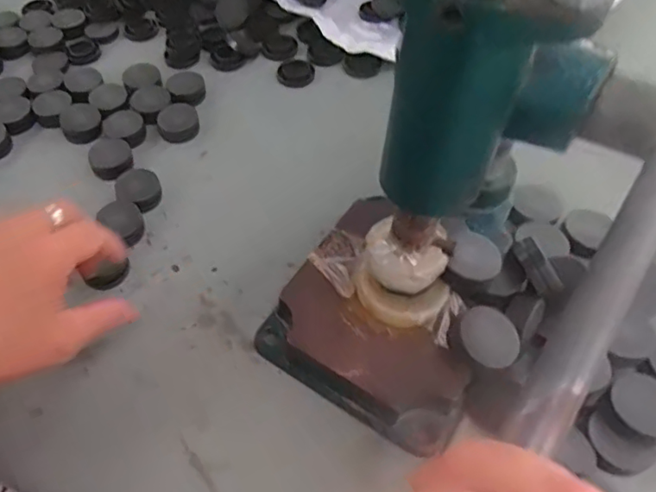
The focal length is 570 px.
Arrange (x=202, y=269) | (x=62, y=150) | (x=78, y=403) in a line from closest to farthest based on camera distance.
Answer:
(x=78, y=403) < (x=202, y=269) < (x=62, y=150)

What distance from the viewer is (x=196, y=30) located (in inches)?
21.08

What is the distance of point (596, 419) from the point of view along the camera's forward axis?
1.077ft

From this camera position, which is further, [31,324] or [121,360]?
[121,360]

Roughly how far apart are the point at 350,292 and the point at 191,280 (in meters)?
0.111

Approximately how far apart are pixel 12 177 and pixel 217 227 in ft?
0.588

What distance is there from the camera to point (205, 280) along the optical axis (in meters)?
0.378

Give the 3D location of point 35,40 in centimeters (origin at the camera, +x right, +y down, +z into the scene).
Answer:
(-28.4, -20.1, 51.7)

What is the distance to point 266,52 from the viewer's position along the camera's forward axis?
530 millimetres

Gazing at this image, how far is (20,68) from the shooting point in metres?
0.503

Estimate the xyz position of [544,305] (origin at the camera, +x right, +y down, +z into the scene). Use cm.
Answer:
(11.5, 3.2, 34.0)

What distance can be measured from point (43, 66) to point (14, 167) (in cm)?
12.3

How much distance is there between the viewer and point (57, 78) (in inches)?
18.71

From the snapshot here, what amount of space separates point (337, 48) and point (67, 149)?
0.850 feet

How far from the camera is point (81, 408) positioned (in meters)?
0.319

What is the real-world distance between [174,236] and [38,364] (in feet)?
0.492

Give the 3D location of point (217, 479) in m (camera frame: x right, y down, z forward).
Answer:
(-0.061, 0.127, 0.306)

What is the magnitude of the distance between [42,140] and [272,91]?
203 mm

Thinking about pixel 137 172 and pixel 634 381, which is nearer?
pixel 634 381

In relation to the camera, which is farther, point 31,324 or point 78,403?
point 78,403

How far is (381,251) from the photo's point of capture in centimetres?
30.6

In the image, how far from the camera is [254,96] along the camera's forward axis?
50.3 centimetres

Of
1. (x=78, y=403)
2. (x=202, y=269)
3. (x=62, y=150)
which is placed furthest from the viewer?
(x=62, y=150)
